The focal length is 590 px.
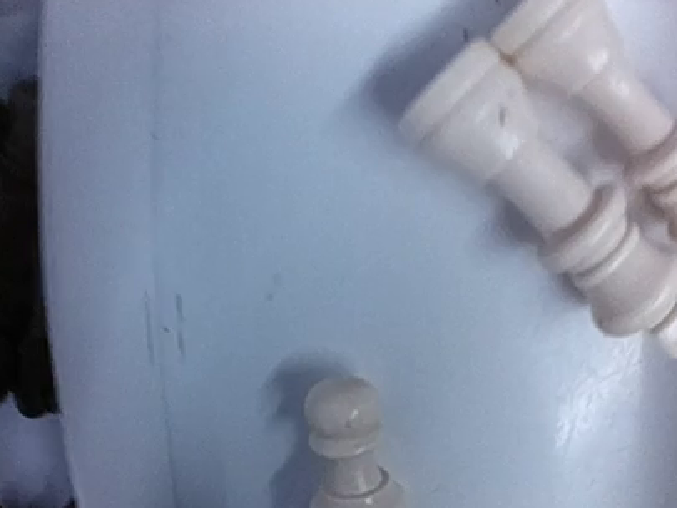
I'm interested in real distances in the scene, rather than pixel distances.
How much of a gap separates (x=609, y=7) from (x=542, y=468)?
0.260 ft

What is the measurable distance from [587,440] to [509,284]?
1.26 inches

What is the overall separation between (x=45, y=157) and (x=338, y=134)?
0.146ft

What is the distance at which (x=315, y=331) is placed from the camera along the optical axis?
0.096 m

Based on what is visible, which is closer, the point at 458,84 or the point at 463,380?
the point at 458,84

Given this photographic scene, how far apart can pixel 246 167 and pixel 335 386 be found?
0.124 ft

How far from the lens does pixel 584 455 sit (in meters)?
0.094

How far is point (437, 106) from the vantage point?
74 mm

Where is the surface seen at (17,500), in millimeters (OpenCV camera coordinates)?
(-71, 52, 108)

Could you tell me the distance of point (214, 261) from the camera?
3.79 inches

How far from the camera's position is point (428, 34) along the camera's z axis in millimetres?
88

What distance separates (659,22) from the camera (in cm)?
8.2

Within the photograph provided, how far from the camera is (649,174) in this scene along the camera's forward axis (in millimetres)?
75

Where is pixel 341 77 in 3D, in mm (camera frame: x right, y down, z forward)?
(0, -28, 90)

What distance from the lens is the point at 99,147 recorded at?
3.04 inches

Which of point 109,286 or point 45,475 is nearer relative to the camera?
point 109,286

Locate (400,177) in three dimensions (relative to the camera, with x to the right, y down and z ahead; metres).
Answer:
(0.010, -0.012, 0.091)

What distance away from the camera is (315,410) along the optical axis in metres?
0.091

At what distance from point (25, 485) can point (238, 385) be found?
2.23 inches

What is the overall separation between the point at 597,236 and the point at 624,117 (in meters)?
0.018

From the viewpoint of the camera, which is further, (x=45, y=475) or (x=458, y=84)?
(x=45, y=475)
